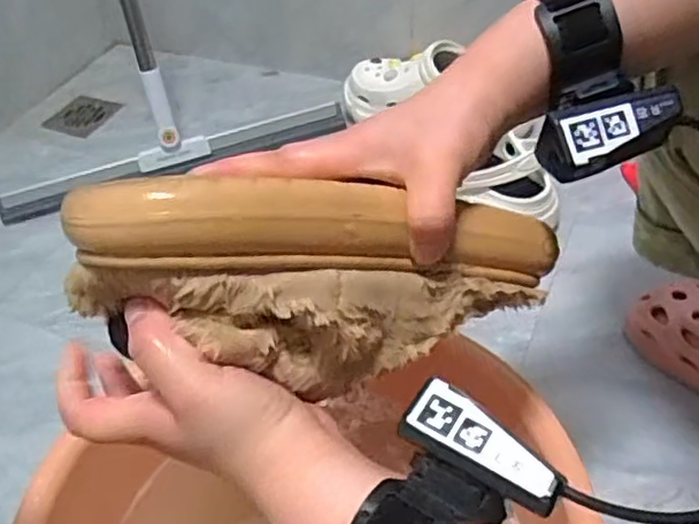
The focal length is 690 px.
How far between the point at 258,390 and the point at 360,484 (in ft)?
0.200

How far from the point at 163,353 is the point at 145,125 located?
34.68 inches

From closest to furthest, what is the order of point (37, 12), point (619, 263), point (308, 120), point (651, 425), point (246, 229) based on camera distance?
point (246, 229) < point (651, 425) < point (619, 263) < point (308, 120) < point (37, 12)

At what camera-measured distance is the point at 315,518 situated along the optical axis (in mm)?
276

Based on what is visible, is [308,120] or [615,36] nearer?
[615,36]

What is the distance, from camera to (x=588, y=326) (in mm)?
729

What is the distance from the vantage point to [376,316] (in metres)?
0.333

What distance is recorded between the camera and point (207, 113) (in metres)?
1.119

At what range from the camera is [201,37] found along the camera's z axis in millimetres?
1217

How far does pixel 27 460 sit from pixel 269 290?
1.652ft

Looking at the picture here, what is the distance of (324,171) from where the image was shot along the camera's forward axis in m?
0.355

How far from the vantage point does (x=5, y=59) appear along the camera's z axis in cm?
111.2

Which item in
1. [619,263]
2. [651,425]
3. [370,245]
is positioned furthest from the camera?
[619,263]

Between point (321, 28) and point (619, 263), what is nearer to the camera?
point (619, 263)

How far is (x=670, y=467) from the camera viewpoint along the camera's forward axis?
0.623 meters

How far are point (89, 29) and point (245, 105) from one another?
1.099ft

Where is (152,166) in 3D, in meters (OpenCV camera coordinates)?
(-0.276, -0.135, 0.969)

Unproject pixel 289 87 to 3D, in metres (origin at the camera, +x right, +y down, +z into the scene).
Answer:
(-0.101, -0.292, 1.160)

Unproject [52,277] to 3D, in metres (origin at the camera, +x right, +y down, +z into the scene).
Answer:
(-0.373, 0.019, 0.868)

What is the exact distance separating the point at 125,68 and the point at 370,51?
45.9 centimetres

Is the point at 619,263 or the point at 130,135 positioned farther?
the point at 130,135

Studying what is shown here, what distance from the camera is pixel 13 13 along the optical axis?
1.089 m

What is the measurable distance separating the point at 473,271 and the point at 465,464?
12.0 centimetres
